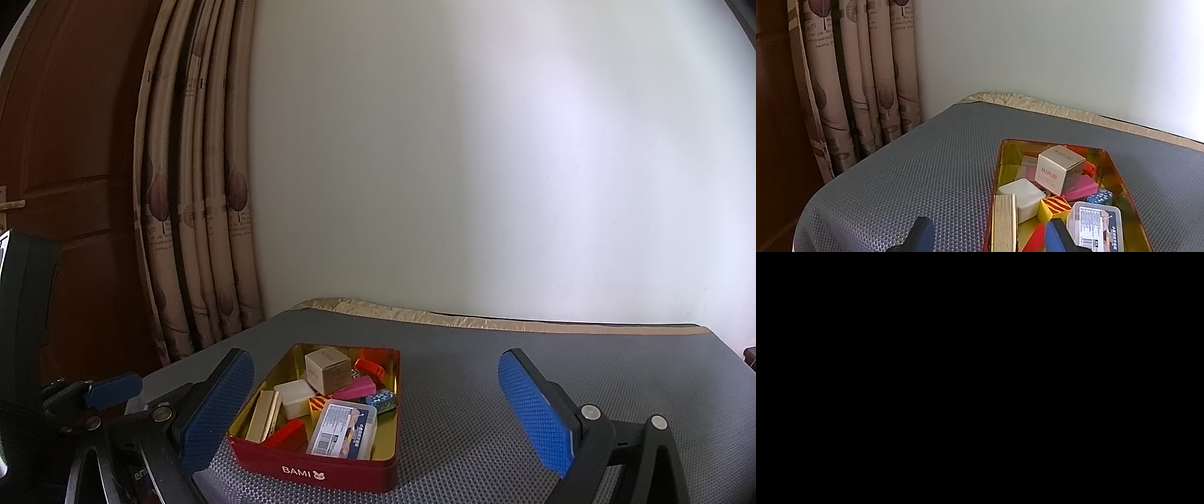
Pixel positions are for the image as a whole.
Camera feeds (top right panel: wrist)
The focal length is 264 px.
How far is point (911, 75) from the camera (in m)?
0.859
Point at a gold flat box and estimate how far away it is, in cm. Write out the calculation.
Pixel: (1005, 231)
Opposite edges: (990, 225), (1017, 226)
Apparent size = √((1017 − 990)² + (226 − 225)²) = 27 px
Physical size ≈ 2.9 cm
Distance = focal length × physical size / apparent size = 264 × 2.9 / 27 = 28.4 cm
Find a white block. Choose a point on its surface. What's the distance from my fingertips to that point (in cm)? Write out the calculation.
Where the fingertips would meet: at (987, 219), depth ≈ 13.1 cm
White block: at (1021, 203), depth ≈ 31.8 cm
Ahead = object depth − fingertip depth = 31.8 − 13.1 = 18.7 cm
Right of the fingertips ≈ 4.0 cm
Down from the fingertips ≈ 3.0 cm
Distance = √(ahead² + right² + down²) = √(18.7² + 4.0² + 3.0²) = 19.4 cm
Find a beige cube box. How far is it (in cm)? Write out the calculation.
Pixel: (1059, 173)
Opposite edges: (1045, 189), (1069, 149)
Apparent size = √((1069 − 1045)² + (189 − 149)²) = 47 px
Physical size ≈ 6.0 cm
Distance = focal length × physical size / apparent size = 264 × 6.0 / 47 = 33.7 cm
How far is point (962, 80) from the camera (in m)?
0.835
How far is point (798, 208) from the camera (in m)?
0.707
